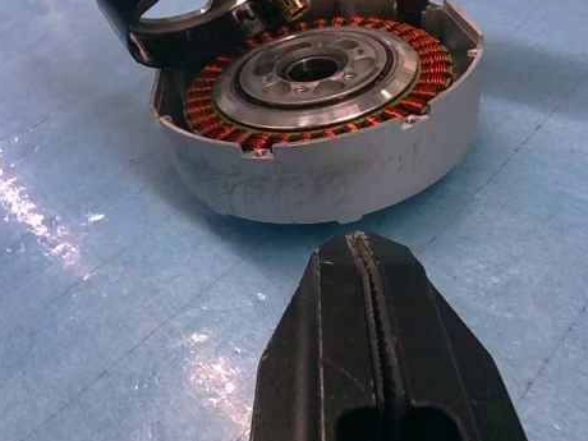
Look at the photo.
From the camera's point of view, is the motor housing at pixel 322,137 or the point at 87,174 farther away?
the point at 87,174
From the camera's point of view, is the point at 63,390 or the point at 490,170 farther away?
the point at 490,170
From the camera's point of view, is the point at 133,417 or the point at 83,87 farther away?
the point at 83,87
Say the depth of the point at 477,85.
13.6 centimeters
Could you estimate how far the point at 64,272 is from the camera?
15.5 centimeters
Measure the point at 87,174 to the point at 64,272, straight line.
4.7 centimeters
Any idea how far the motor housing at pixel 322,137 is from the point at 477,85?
4.9 centimeters
